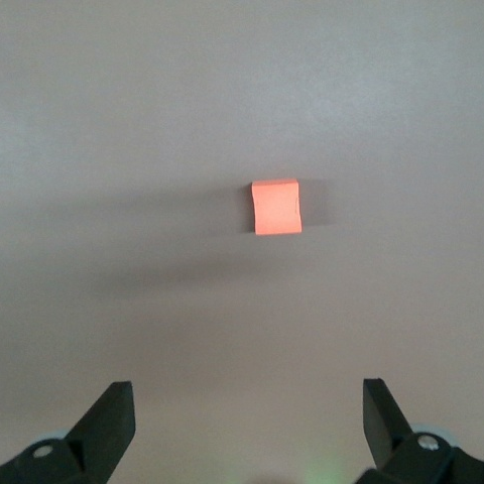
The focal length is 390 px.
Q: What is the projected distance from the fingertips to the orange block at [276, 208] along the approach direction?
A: 35.0cm from the fingertips.
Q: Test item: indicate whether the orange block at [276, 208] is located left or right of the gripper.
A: Right for the orange block at [276, 208].
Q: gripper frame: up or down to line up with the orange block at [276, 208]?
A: It's up in the gripper's frame.
